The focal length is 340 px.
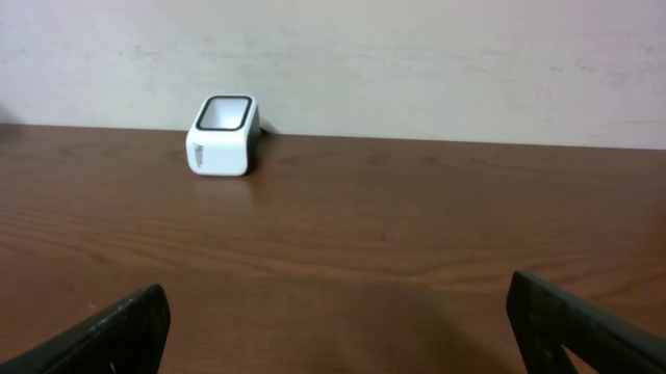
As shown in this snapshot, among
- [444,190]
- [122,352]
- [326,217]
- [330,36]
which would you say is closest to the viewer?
[122,352]

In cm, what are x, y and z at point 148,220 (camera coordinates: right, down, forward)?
(-21.5, 4.2, 39.7)

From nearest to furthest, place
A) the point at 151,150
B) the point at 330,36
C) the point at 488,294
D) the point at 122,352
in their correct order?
1. the point at 122,352
2. the point at 488,294
3. the point at 330,36
4. the point at 151,150

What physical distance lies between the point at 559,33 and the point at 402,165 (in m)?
0.288

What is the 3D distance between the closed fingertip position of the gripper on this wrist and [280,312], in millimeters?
208

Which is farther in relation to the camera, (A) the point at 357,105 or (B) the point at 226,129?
(A) the point at 357,105

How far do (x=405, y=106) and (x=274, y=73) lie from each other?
0.732 ft

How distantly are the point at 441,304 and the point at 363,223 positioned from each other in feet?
0.419

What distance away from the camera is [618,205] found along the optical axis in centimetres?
40.8

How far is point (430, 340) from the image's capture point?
10.28 inches

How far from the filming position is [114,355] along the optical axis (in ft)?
0.242

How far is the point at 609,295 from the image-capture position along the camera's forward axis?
0.292 m

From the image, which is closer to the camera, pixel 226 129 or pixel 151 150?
pixel 226 129

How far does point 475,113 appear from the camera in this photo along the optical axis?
0.548 m

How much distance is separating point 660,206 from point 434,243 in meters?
0.296

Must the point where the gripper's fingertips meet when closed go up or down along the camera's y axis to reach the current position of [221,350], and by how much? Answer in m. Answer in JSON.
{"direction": "down", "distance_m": 0.092}

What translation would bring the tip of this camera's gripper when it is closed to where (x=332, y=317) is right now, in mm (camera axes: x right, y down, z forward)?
(2, 75, 186)

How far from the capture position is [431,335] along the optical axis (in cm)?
26.5

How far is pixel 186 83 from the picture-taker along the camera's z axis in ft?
1.920

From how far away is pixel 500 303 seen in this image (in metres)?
0.288

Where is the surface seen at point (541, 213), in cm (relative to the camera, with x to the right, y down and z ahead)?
(25.0, 3.3, 39.6)

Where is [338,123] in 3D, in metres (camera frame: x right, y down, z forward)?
(0.015, -0.109, 0.587)

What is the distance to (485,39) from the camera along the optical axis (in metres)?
0.491

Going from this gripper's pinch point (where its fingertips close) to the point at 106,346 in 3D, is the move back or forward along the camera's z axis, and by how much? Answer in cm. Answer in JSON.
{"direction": "back", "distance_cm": 2.4}

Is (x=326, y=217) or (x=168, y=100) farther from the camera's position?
(x=168, y=100)

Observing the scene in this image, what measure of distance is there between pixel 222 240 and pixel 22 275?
0.188 metres

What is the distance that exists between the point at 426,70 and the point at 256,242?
0.368 metres
